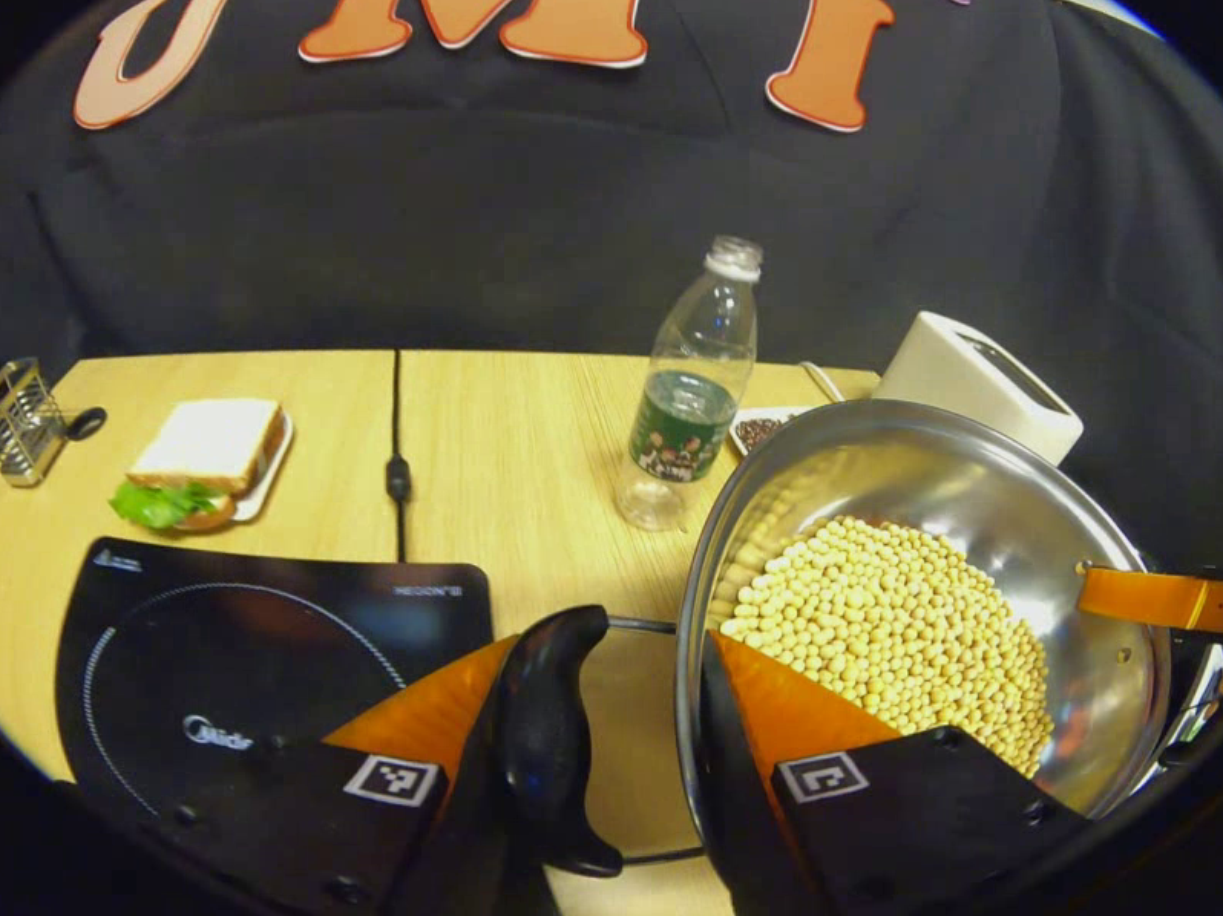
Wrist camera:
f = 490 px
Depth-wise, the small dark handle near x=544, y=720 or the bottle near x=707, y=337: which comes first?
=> The small dark handle, I think.
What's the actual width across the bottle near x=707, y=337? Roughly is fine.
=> Just about 5 cm.
